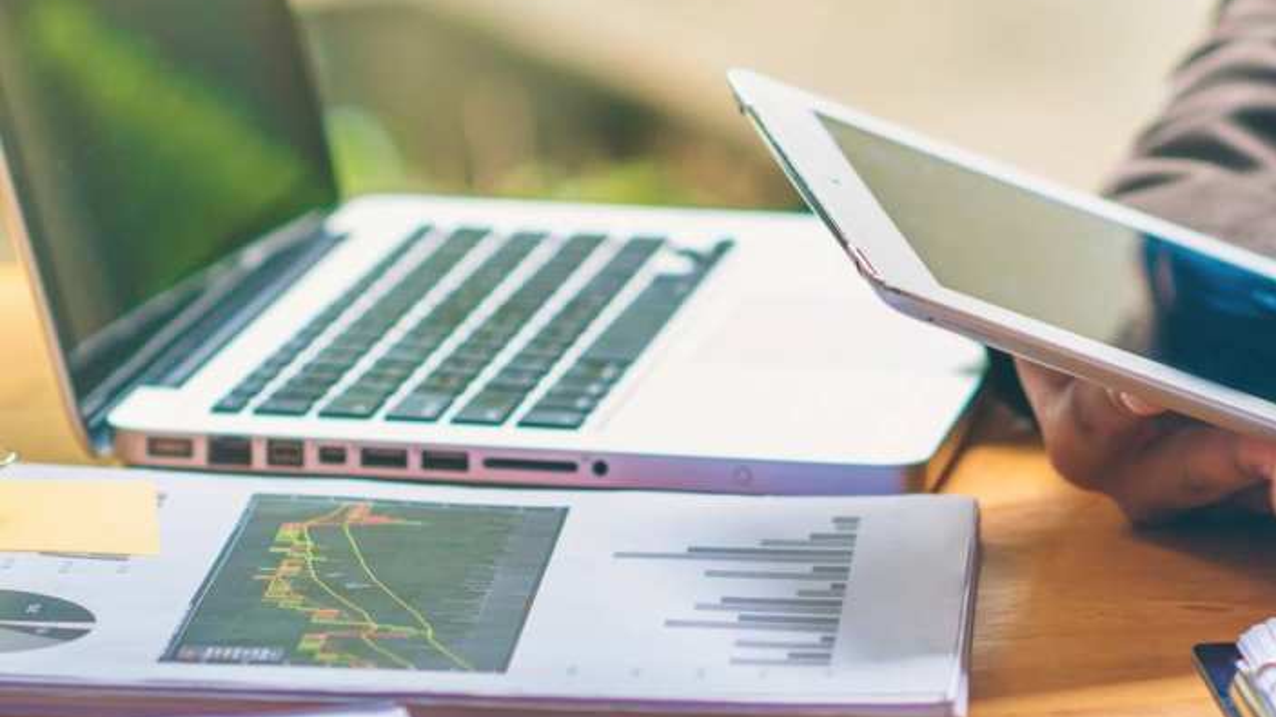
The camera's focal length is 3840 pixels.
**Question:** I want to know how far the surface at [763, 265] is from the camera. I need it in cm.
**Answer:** Roughly 109.7 cm from the viewpoint.

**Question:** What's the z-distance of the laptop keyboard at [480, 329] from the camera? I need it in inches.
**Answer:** Its depth is about 40.7 in.

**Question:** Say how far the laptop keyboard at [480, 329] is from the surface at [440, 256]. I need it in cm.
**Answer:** About 6.8 cm.

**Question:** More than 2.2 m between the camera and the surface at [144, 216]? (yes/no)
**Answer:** no

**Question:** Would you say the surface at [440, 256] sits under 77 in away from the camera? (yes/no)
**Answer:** yes

